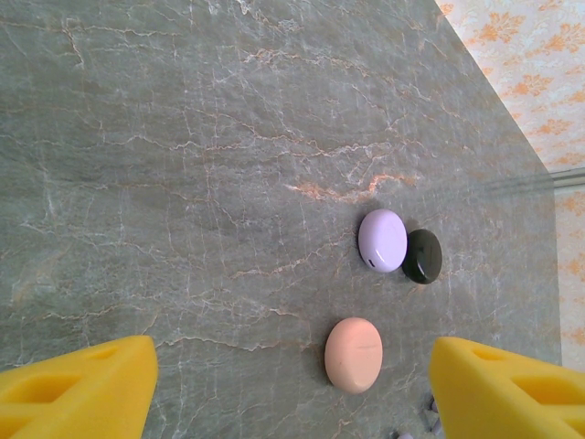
1. Distance, the spot at (42, 311) to the spot at (31, 119)? Answer in inches. Just the number.
3.0
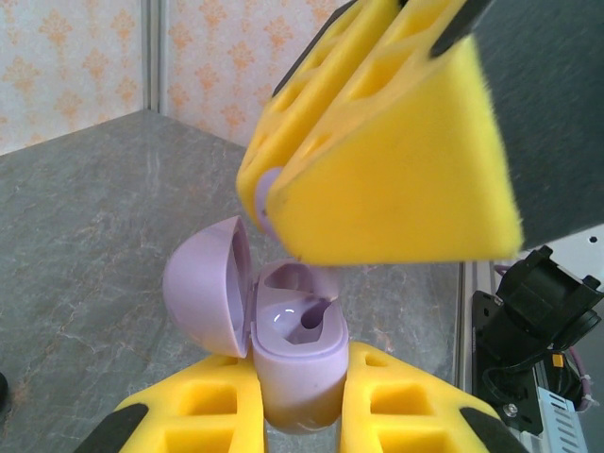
2. Distance, the spot at (456, 327) to the spot at (193, 64)? Answer in inches. Just the number.
27.7
